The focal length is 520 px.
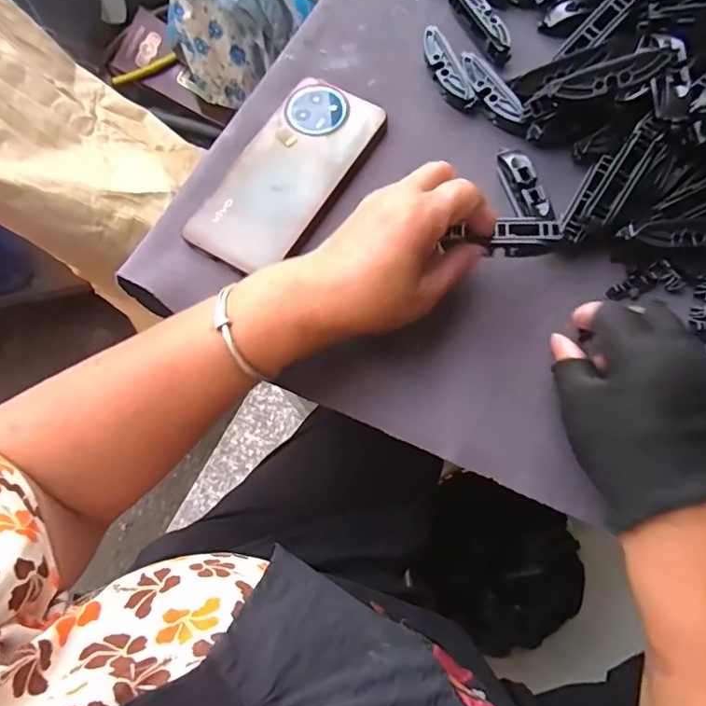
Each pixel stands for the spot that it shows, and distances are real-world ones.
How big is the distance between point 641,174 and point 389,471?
304mm

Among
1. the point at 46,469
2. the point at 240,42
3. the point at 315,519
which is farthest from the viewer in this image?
the point at 240,42

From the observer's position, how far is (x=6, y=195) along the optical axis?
52.8 cm

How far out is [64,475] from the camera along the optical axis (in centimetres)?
28.4

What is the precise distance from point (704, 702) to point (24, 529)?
1.016 feet

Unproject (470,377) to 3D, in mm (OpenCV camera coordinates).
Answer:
(77, 16, 333)

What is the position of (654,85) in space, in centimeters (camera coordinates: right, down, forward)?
(21.0, -18.5, 35.8)

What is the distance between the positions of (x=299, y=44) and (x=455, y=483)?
623mm

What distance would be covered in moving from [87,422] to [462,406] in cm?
21.4

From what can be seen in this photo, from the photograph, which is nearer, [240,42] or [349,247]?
[349,247]

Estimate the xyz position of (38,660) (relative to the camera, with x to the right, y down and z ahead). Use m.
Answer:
(-0.117, 0.115, 0.196)

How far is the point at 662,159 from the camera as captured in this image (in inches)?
13.50

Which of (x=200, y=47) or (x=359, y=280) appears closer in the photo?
(x=359, y=280)

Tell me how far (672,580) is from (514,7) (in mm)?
441

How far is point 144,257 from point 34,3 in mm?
1015

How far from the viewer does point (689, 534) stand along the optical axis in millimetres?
242

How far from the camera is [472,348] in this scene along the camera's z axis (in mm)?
337

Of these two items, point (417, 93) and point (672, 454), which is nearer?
point (672, 454)

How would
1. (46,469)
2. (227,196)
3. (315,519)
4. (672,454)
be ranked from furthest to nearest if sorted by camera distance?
1. (315,519)
2. (227,196)
3. (46,469)
4. (672,454)

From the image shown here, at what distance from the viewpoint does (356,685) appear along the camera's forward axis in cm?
22.5

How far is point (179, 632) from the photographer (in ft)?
0.724

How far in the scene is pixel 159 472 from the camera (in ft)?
1.053

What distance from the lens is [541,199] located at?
35.8cm
